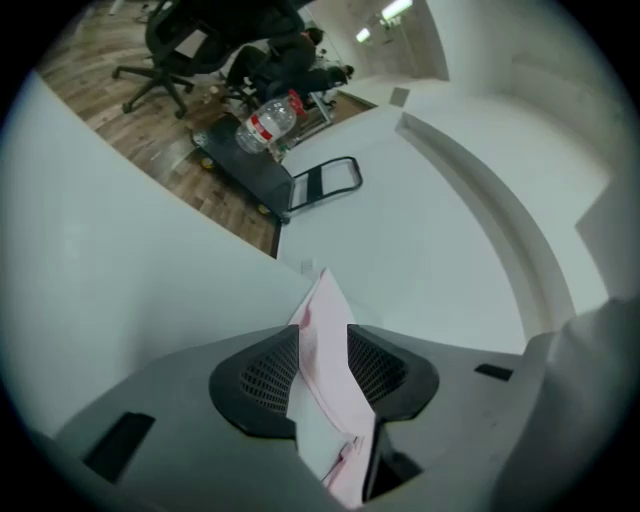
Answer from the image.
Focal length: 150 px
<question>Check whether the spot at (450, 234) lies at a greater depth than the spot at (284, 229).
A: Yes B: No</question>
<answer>B: No</answer>
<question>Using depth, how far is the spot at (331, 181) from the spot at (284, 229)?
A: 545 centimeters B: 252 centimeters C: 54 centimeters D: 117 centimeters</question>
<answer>C: 54 centimeters</answer>
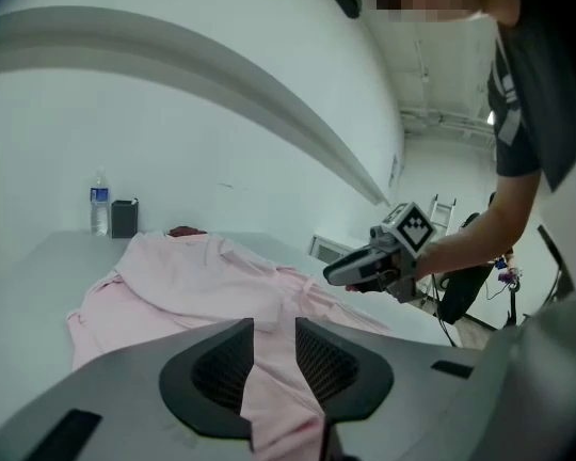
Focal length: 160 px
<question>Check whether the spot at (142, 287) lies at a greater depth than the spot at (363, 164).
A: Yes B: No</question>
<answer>B: No</answer>
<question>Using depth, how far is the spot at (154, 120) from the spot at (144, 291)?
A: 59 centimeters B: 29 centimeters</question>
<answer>A: 59 centimeters</answer>
